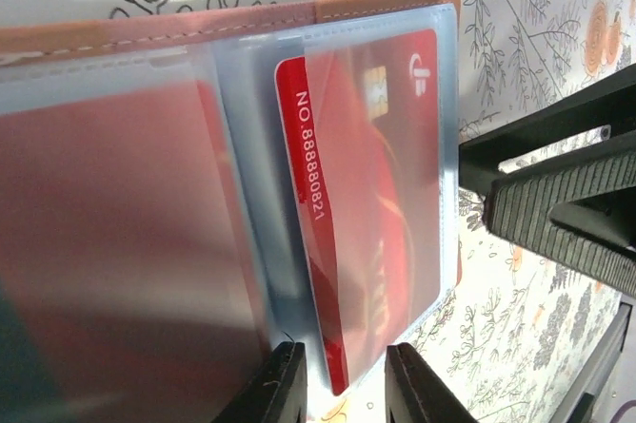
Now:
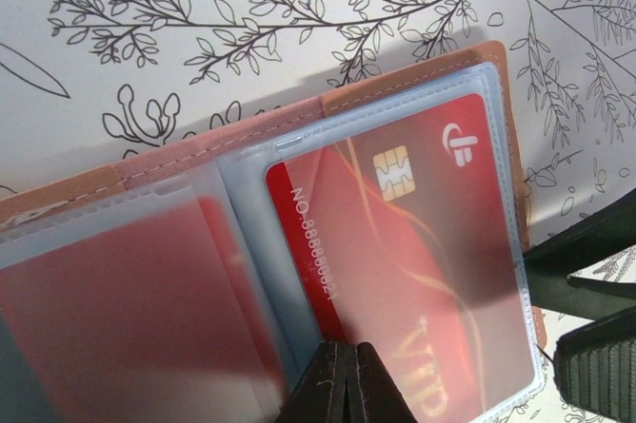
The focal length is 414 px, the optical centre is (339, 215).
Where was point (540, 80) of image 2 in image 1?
[480, 40]
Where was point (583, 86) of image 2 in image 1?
[507, 54]
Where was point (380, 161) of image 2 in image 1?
[368, 77]
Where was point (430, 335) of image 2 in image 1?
[384, 257]
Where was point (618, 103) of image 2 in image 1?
[527, 76]
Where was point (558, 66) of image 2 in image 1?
[493, 31]
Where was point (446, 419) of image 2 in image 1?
[387, 335]
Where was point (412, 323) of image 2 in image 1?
[374, 245]
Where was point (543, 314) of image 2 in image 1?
[457, 253]
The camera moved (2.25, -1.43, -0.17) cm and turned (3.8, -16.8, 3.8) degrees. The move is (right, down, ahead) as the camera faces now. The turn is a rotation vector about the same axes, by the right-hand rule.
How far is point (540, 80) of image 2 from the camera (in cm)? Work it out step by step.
Same point in image 1: (480, 40)
Lens distortion: small
Corrected for the turn = (480, 40) rotated by (-3.8, 16.8, -3.8) degrees = (615, 33)
Disparity in x = 615 − 540 = 75 px
Pixels from centre = 615 − 339 = 276 px
Depth = (focal length × move right − pixels from centre × move ahead) / disparity = (414 × 2.25 − 276 × (-0.17)) / 75 = (931.5 − (-46.92)) / 75 = 978.42 / 75 = 13.0 cm
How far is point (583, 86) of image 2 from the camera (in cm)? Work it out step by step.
Same point in image 1: (507, 54)
Lens distortion: small
Corrected for the turn = (507, 54) rotated by (-3.8, 16.8, -3.8) degrees = (652, 42)
Disparity in x = 652 − 583 = 69 px
Pixels from centre = 652 − 339 = 313 px
Depth = (focal length × move right − pixels from centre × move ahead) / disparity = (414 × 2.25 − 313 × (-0.17)) / 69 = (931.5 − (-53.21)) / 69 = 984.71 / 69 = 14.3 cm
